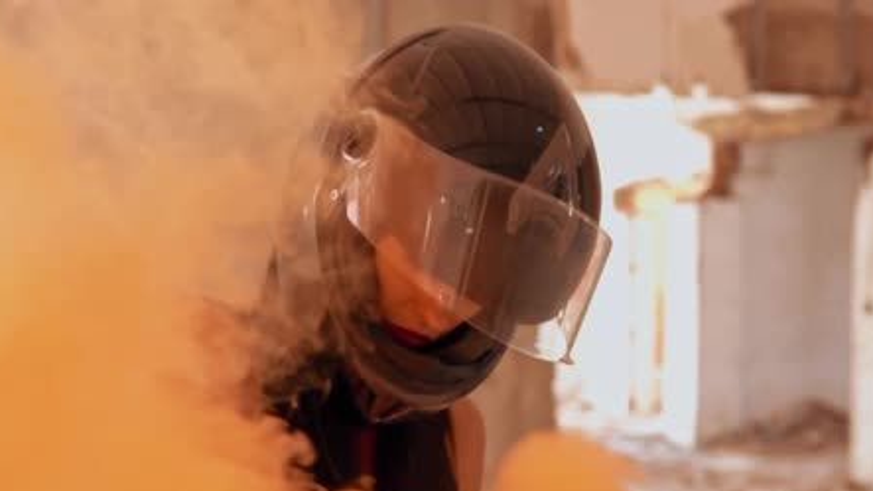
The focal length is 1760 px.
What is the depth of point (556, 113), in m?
1.244
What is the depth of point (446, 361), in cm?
124.6
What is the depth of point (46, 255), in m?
1.081
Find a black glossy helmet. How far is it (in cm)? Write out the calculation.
Position in the image: (452, 215)
Edges: (416, 409), (483, 30)
Span in the image = sqrt((483 - 416)^2 + (409 - 30)^2) = 385 px
True span: about 27.0 cm
Distance = focal length * true span / span in the image = 1760 * 27.0 / 385 = 123.4 cm
